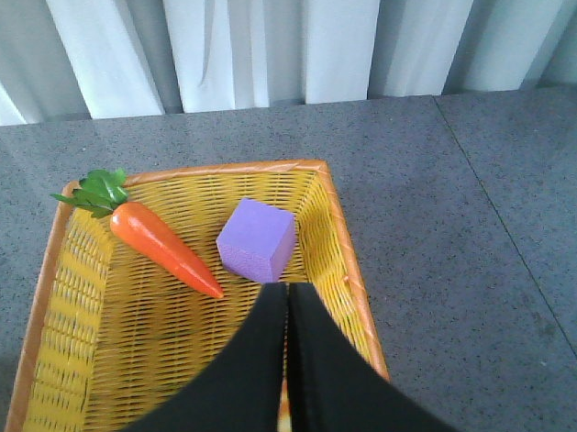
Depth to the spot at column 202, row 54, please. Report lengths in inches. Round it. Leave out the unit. 23
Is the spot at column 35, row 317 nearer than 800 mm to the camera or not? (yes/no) Yes
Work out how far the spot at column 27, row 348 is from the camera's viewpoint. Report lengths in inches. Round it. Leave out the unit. 14
